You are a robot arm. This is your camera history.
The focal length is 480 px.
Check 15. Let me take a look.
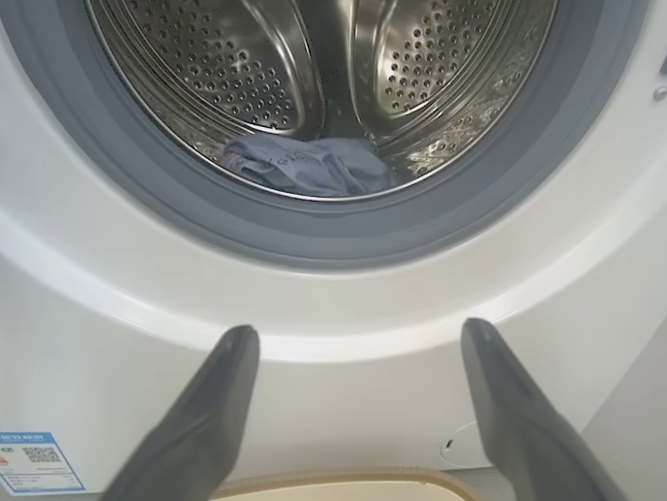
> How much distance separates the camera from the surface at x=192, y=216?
30.3 cm
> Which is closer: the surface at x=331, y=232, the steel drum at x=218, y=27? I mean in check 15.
the surface at x=331, y=232
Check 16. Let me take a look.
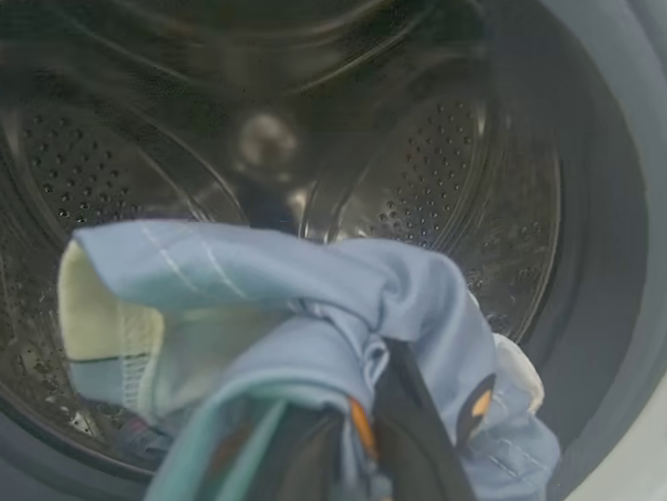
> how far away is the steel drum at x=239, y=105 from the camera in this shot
42.0 cm
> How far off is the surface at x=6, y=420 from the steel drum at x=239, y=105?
29.0 cm
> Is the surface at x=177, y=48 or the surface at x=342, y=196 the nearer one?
the surface at x=177, y=48
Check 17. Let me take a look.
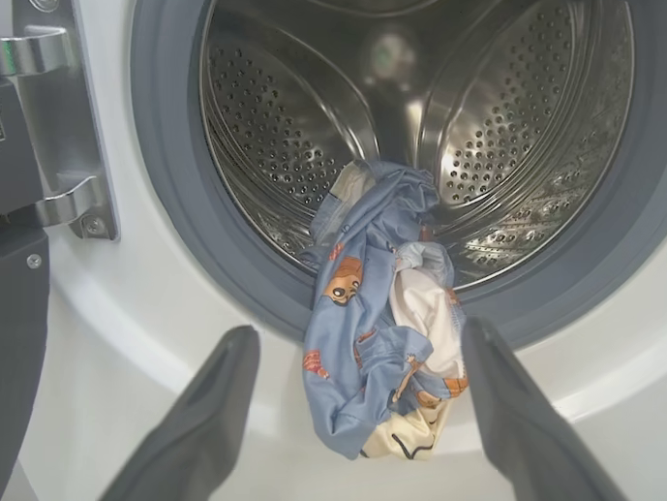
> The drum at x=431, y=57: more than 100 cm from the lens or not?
no
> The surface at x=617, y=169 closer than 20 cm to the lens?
no
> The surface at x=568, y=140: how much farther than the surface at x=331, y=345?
25.8 cm
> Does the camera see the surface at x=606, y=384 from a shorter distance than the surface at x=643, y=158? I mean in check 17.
no
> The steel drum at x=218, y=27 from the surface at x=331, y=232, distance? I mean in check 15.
30.9 cm
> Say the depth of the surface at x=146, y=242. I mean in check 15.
31.1 cm
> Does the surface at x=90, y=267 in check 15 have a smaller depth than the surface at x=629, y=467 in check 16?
no
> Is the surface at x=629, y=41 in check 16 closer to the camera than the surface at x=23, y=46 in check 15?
yes
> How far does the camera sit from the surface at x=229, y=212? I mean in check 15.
31.0 cm
